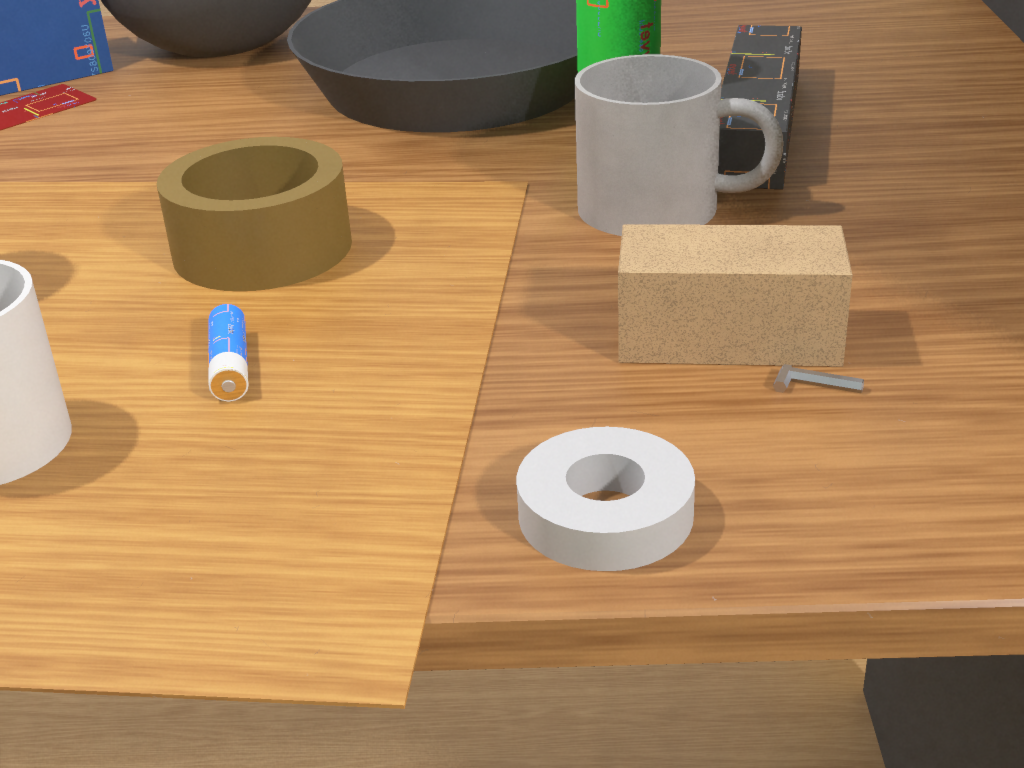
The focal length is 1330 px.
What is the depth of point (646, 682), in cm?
166.7
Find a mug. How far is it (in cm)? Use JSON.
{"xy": [658, 142], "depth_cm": 72.9}
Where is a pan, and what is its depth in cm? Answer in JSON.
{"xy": [441, 53], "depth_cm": 104.1}
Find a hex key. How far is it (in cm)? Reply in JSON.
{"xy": [816, 379], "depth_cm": 61.8}
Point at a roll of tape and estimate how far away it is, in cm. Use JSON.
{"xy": [606, 524], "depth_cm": 51.1}
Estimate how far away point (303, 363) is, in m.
0.657
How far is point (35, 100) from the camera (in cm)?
100.4
